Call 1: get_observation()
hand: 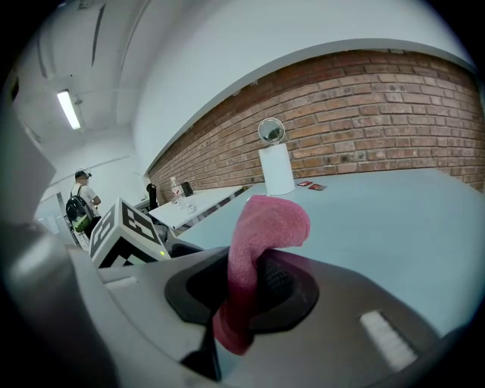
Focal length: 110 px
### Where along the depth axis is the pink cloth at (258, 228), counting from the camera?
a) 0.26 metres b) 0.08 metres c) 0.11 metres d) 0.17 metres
b) 0.08 metres

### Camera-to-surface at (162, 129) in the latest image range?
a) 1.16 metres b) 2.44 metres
a) 1.16 metres

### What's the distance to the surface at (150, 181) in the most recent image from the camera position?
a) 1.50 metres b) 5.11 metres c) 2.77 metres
c) 2.77 metres

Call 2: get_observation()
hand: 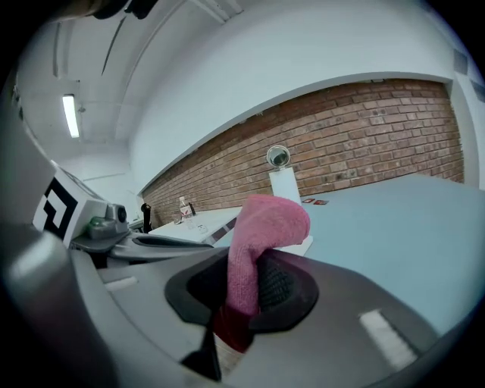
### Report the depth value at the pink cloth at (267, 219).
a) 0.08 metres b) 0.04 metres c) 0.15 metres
a) 0.08 metres

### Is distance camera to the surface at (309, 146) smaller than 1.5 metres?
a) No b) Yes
b) Yes

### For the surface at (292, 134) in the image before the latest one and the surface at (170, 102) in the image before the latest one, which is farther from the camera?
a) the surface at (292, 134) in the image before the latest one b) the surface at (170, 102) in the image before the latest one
b) the surface at (170, 102) in the image before the latest one

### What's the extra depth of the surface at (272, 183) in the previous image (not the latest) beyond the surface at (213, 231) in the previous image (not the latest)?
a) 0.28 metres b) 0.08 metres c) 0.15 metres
c) 0.15 metres

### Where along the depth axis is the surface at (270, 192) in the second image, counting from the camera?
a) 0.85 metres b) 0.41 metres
a) 0.85 metres

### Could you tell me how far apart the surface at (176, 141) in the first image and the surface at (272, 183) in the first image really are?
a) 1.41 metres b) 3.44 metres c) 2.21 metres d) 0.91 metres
a) 1.41 metres

